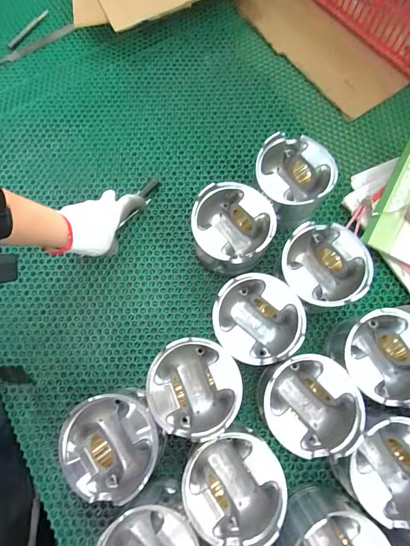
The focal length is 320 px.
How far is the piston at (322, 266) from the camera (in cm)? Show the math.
Endpoints: (280, 266), (373, 266)
Real size ≈ 12.9 cm
Size in the image = 373 − 280 = 93 px
Depth = focal length × real size ÷ size in the image = 320 × 12.9 ÷ 93 = 44.4 cm
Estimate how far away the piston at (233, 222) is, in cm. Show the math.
Endpoints: (233, 181), (233, 275)
Real size ≈ 13.8 cm
Size in the image = 275 − 181 = 94 px
Depth = focal length × real size ÷ size in the image = 320 × 13.8 ÷ 94 = 47.0 cm
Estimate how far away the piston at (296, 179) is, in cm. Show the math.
Endpoints: (283, 132), (283, 227)
Real size ≈ 14.5 cm
Size in the image = 227 − 132 = 95 px
Depth = focal length × real size ÷ size in the image = 320 × 14.5 ÷ 95 = 48.8 cm
